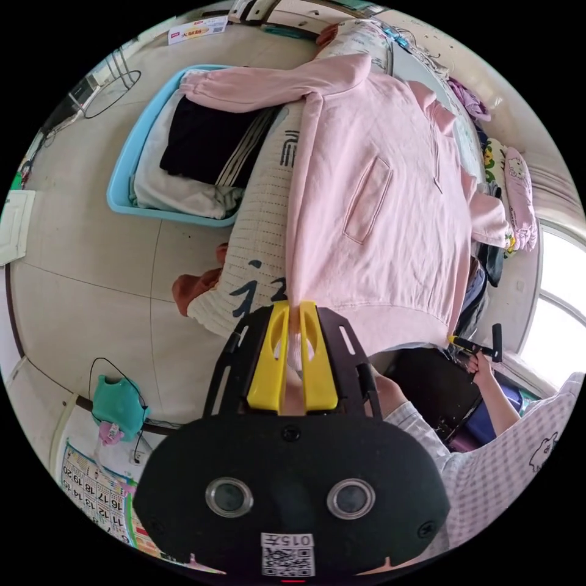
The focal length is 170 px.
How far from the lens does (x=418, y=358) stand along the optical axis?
1.059 meters

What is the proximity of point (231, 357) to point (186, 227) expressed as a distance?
0.562m

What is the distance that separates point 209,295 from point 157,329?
1.641 ft

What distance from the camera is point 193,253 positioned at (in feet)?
1.627

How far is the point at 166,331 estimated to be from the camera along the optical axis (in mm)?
540

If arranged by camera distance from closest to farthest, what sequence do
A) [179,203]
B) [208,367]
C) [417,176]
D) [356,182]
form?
[356,182]
[417,176]
[179,203]
[208,367]

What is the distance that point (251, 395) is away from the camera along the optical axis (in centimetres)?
6.3

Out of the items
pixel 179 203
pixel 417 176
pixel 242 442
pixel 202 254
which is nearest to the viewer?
pixel 242 442

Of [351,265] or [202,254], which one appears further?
[202,254]

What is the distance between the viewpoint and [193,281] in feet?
1.010

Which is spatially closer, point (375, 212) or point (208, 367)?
point (375, 212)

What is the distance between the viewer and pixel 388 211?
0.204 m

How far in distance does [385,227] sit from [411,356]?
131.9cm

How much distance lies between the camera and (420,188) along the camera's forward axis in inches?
8.94

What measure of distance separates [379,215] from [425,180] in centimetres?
19.2

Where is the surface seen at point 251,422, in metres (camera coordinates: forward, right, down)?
(0.049, -0.015, 0.042)

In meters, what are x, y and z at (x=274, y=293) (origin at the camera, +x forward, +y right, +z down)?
(0.191, -0.022, -0.007)

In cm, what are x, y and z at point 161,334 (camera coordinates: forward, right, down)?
(53.5, -51.5, 13.5)

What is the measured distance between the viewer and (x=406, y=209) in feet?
0.731

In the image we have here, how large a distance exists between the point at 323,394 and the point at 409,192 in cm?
32.3

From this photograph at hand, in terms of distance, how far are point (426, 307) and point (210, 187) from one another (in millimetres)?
546

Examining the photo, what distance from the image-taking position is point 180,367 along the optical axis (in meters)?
0.600

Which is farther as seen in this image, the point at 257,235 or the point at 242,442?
the point at 257,235
